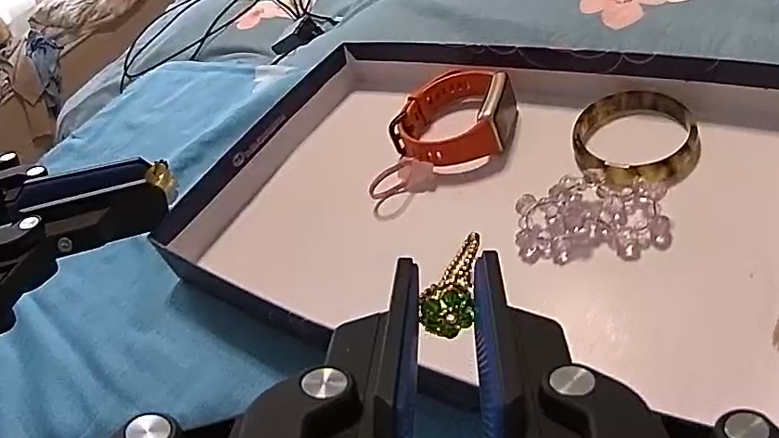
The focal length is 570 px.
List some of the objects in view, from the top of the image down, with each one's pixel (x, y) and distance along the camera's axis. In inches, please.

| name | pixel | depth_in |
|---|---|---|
| red smartwatch | [492, 132] | 11.0 |
| tortoiseshell bangle | [670, 170] | 9.5 |
| pink hair tie | [412, 175] | 11.3 |

